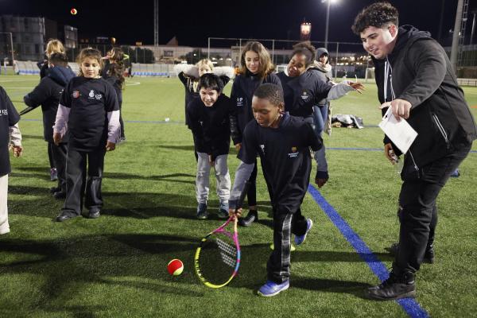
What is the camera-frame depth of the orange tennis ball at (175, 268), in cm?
347.7
